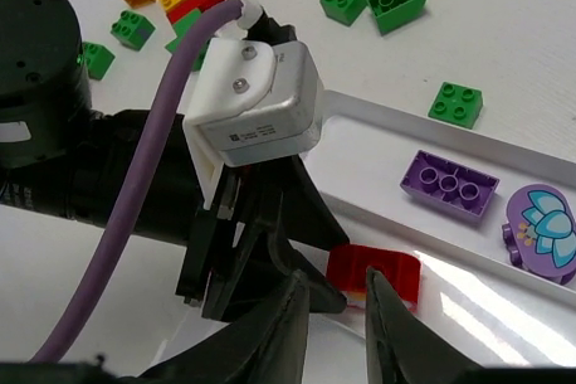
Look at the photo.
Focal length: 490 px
Would turning the camera left swing it away from or toward the green brick at column 398, row 3?
Away from.

From the camera's view, to which side is the gripper displaced from the purple lego at column 437, row 181, left or right?
Left.

If the camera pans right, does the green brick at column 398, row 3 leave the frame later or earlier than whatever is at the centre right now?
Later.

If the robot collected items in top-down order as shown in the photo, which of the purple lego at column 437, row 181 or the green brick at column 398, row 3 would be collected later?
The purple lego.

